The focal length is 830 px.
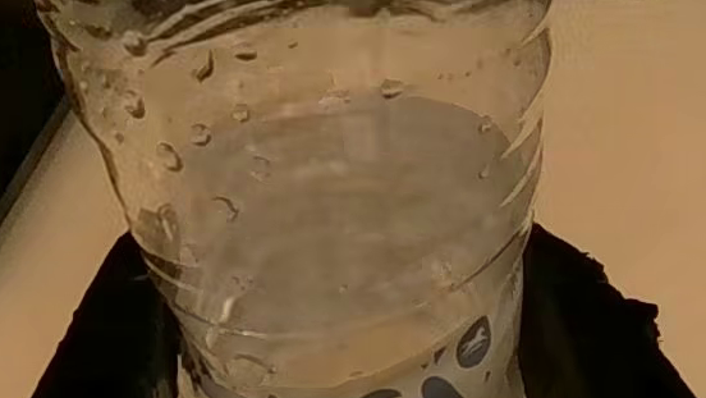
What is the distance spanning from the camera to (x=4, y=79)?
9.46 inches

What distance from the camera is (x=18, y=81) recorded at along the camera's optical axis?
24.1 cm

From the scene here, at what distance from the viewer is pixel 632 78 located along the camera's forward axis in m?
0.362

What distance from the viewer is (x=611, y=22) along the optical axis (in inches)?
14.72

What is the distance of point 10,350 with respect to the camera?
0.763 ft

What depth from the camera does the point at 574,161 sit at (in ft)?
1.090

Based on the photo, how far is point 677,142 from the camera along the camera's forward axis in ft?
1.157

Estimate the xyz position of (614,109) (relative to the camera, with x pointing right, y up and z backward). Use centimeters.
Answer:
(10.4, 3.5, -35.1)

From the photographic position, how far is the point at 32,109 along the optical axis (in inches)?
9.37

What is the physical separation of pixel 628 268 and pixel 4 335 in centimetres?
22.1

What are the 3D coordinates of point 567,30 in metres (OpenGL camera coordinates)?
(0.088, 0.069, -0.363)
